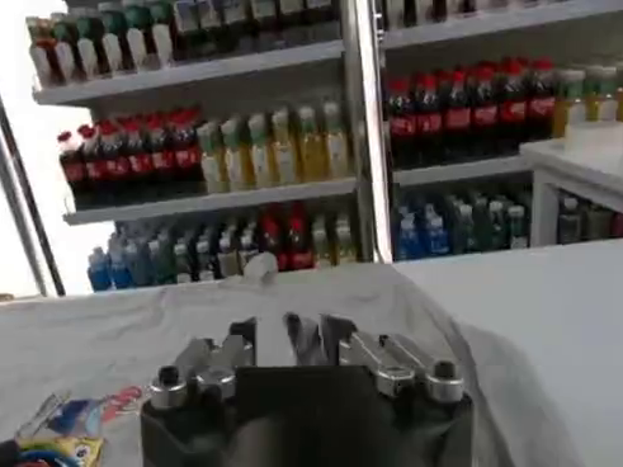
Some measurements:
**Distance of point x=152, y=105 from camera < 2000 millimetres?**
yes

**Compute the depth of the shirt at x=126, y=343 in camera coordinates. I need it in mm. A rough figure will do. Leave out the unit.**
363

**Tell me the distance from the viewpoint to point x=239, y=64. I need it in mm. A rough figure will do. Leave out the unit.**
1110

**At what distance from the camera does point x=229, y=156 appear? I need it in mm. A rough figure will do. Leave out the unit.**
1175

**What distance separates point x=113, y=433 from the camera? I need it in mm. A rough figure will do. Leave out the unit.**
258

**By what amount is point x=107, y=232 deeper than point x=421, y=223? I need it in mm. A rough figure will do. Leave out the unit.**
691

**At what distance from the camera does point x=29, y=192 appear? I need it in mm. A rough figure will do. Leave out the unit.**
1125

